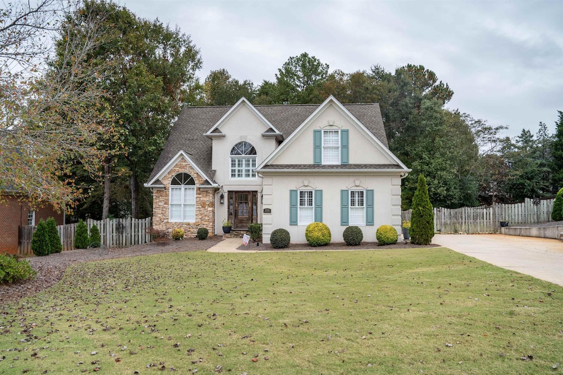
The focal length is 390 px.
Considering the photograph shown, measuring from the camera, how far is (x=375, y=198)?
1847cm

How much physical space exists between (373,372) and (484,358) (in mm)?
1548

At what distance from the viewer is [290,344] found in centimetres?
573

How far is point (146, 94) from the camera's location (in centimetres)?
2545

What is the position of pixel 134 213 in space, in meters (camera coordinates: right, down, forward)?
(-10.73, 1.91, 28.52)

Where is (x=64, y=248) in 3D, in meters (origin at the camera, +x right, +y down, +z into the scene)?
(-11.36, 3.21, 20.47)

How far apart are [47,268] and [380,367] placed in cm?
1263

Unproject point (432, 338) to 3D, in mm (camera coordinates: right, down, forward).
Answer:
(2233, 2233, 5781)

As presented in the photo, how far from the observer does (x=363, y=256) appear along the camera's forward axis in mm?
14344

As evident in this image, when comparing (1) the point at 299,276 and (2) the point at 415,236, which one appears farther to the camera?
(2) the point at 415,236

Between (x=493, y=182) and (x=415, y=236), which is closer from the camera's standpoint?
(x=415, y=236)

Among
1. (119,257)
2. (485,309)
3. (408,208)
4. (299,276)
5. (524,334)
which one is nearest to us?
(524,334)

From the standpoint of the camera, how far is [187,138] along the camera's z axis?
83.3 feet

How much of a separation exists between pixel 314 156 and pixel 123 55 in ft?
52.1

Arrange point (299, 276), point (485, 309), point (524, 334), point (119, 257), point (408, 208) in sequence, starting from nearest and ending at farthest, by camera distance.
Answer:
point (524, 334), point (485, 309), point (299, 276), point (119, 257), point (408, 208)

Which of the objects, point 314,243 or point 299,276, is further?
point 314,243

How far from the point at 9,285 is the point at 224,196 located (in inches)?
538

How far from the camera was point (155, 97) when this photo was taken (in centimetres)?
2539

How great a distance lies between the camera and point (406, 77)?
34219 millimetres

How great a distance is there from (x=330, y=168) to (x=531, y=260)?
8.84 m

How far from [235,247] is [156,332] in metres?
12.0

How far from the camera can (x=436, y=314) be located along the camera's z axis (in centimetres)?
686

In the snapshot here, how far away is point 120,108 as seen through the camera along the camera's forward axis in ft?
80.0
